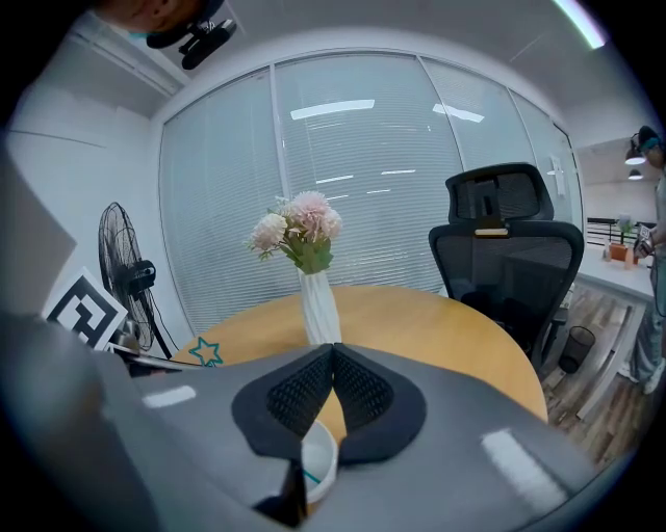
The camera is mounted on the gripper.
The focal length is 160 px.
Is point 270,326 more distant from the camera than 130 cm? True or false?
False.
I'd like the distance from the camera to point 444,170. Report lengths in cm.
76.3 cm.
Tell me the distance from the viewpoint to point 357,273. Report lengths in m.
0.900 m.
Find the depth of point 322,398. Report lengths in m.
0.084 m.
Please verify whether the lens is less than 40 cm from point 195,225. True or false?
False.
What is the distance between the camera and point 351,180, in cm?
80.4 cm.
